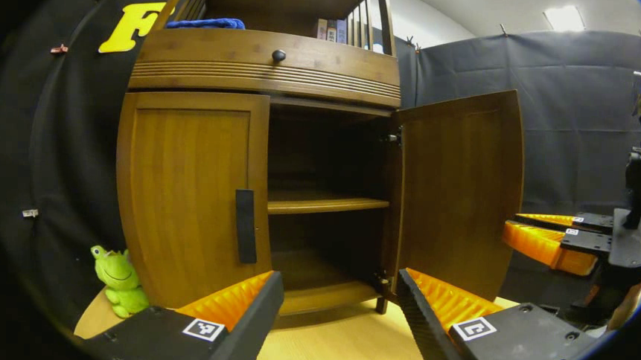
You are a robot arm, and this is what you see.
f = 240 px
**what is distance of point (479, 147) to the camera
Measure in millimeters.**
Around 318 mm.

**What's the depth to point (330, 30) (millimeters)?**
Somewhere near 682 mm.

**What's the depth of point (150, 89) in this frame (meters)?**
It's 0.325 m away.

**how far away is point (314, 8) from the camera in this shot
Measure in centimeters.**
70.1 cm, roughly.

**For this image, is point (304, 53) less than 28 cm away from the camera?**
no

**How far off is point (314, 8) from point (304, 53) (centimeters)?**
~54.6 cm

